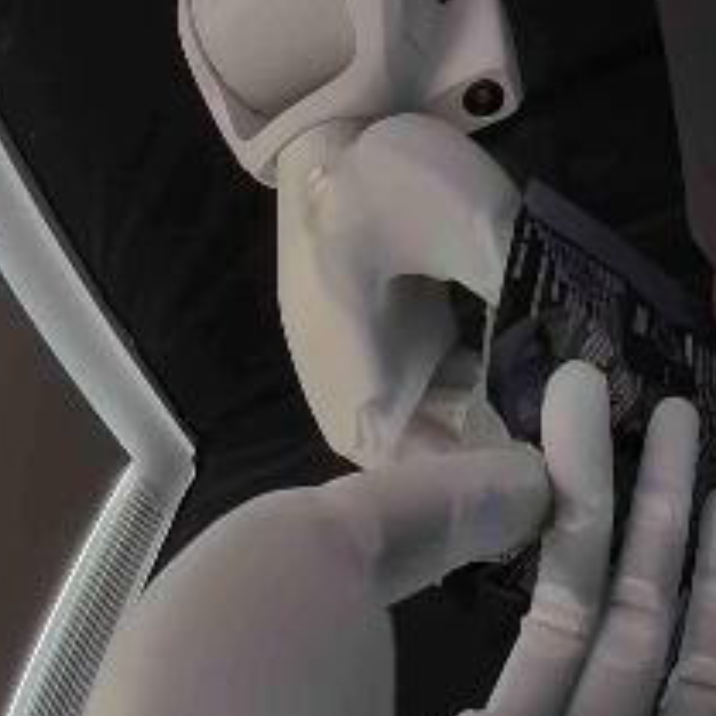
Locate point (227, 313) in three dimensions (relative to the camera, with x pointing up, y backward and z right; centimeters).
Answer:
(11.7, -142.1, -39.7)

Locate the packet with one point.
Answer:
(625, 334)

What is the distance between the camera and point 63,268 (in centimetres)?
141.4

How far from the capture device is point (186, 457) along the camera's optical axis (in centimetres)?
168.7

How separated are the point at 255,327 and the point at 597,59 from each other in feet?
3.510

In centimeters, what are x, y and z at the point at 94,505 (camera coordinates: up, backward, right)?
(-32.5, -133.3, -84.7)

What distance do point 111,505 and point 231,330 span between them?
0.591 m

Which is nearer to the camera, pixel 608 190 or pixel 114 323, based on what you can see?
pixel 608 190

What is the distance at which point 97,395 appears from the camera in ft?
4.716

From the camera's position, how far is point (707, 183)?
45.4 cm

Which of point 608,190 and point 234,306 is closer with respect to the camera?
point 608,190

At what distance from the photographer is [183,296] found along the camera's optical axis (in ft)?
4.732

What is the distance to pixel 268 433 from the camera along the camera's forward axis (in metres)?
1.524

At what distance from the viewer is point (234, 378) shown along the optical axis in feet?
5.041

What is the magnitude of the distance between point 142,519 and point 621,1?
174.3 centimetres

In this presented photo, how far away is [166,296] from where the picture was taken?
1.459 m

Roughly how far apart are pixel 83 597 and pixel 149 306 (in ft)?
2.476
